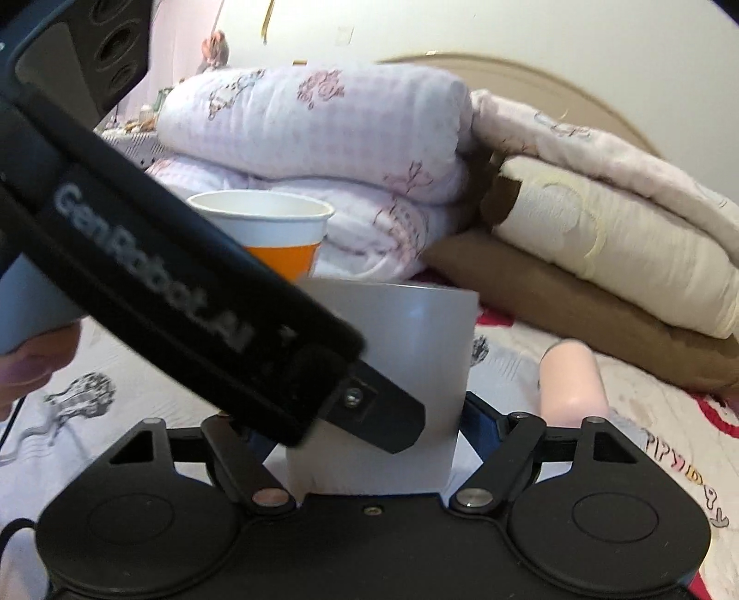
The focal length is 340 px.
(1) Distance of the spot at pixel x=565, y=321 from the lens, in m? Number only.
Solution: 0.467
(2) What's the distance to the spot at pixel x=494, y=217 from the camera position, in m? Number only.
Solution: 0.479
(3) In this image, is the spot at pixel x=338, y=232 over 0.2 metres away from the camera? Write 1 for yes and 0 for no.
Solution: 1
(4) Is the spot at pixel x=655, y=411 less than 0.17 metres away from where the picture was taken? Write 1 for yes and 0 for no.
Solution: 0
